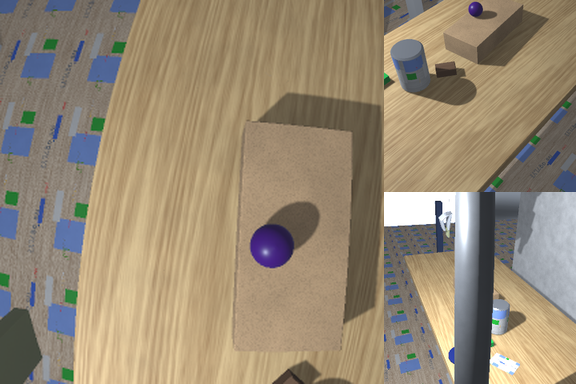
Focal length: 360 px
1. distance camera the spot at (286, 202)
33.1cm
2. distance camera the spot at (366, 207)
38.1cm
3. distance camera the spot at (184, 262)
39.1cm
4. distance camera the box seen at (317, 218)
32.8cm
